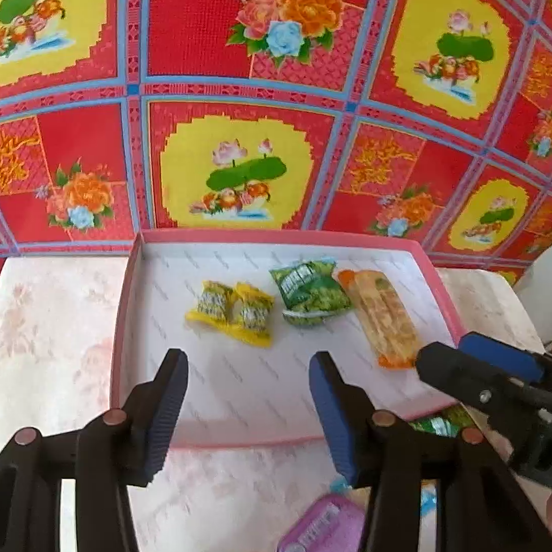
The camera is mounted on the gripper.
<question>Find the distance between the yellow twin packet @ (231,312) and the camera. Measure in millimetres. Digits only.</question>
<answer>235</answer>
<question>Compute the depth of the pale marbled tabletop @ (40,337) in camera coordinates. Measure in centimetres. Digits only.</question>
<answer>20.7</answer>
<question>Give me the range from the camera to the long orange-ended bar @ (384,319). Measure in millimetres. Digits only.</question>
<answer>236</answer>
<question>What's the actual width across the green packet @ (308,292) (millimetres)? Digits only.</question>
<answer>46</answer>
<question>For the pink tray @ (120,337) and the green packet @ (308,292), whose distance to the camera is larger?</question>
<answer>green packet</answer>
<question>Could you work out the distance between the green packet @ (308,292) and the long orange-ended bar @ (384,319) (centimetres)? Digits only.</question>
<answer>6.9</answer>
